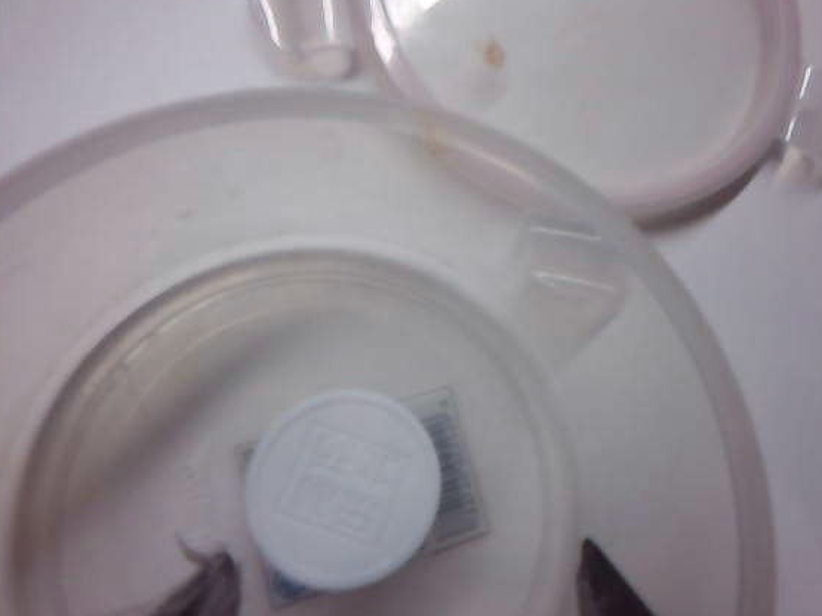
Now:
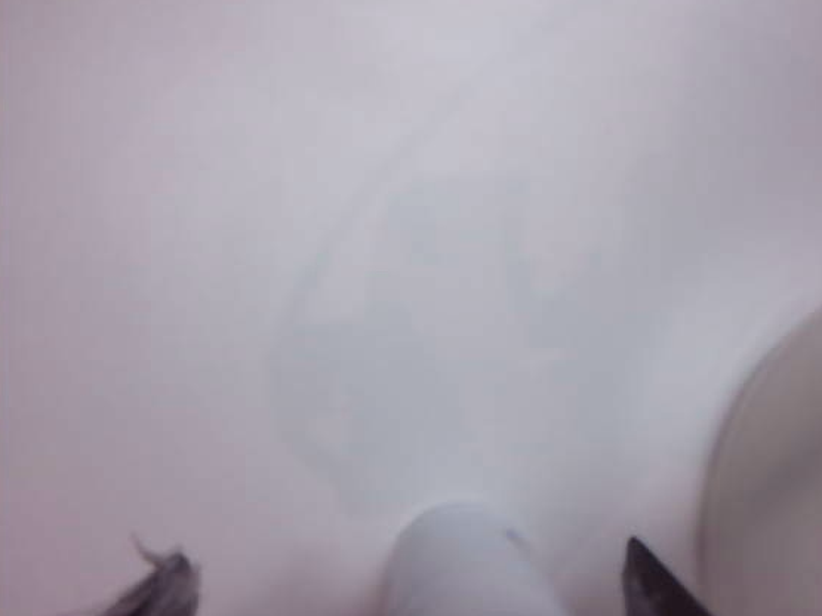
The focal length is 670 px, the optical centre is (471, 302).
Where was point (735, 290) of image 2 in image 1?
[36, 304]
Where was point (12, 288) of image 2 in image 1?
out of view
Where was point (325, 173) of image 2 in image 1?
out of view
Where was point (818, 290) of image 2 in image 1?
[130, 289]
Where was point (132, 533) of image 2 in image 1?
out of view
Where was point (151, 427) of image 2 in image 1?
out of view
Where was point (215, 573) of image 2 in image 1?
out of view
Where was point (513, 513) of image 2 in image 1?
out of view
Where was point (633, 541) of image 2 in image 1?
on the gripper
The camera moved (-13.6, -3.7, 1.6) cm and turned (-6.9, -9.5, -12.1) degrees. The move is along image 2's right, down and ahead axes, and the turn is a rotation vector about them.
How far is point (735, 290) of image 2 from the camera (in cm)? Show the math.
In image 1: (36, 304)
Lens distortion: small
Without the rotation = (36, 304) rotated by (6.9, 9.5, 12.1) degrees = (191, 153)
Parallax in x = 191 - 735 = -544 px
Pixels from centre = 191 - 471 = -280 px
Depth = (focal length × move right - pixels from centre × move ahead) / parallax = (670 × (-13.6) - (-280) × 1.6) / (-544) = (-9112 - (-448)) / (-544) = -8664 / (-544) = 15.9 cm
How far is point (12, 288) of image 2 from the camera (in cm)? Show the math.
In image 1: out of view, so can't triangulate
Depth by eye ≈ 14.2 cm
